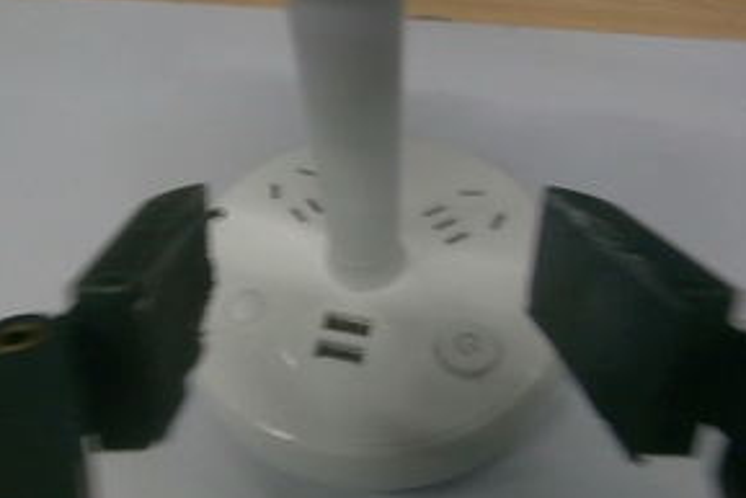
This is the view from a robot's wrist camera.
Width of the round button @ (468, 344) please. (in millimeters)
Looks like 16mm.
